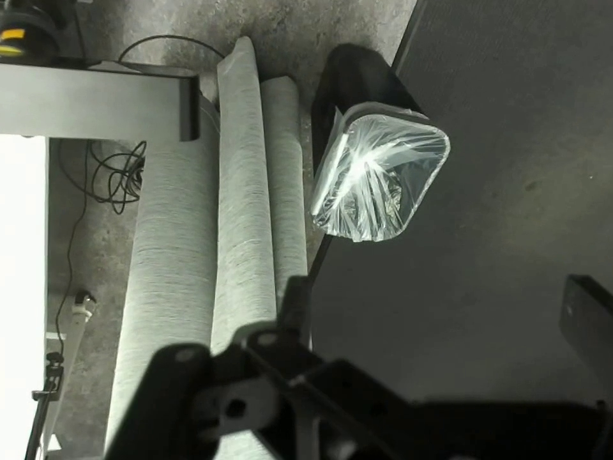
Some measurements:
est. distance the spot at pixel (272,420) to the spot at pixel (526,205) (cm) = 241
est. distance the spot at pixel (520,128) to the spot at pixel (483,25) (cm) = 52
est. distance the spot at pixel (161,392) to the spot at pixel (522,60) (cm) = 192
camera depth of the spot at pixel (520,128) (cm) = 191
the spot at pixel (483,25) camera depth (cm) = 158
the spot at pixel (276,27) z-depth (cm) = 152
